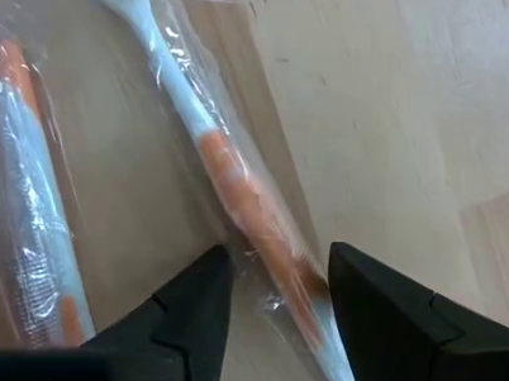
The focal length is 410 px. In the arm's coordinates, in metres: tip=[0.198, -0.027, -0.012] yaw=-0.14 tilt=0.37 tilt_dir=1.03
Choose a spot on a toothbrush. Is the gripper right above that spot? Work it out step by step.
Toothbrush: pixel (209, 132)
Going straight down, the gripper lands at: (288, 263)
Gap right in the picture ≈ -0.021 m
Gap up in the picture ≈ 0.033 m
Picture right, in the arm's axes = (cos(yaw), sin(yaw)) = (cos(-0.14), sin(-0.14)) = (0.990, -0.140)
Picture up, in the arm's axes = (-sin(yaw), cos(yaw)) = (0.140, 0.990)
Move = gap right * picture right + gap up * picture up = -0.021 * (0.990, -0.140) + 0.033 * (0.140, 0.990) = (-0.016, 0.036) m
Goal = tip + move = (0.198, -0.027) + (-0.016, 0.036) = (0.182, 0.009) m
Distance to move = sqrt((-0.016)^2 + 0.036^2) = 0.039 m
Lined up (within 0.02 m)? 0.039 >= 0.02, so no
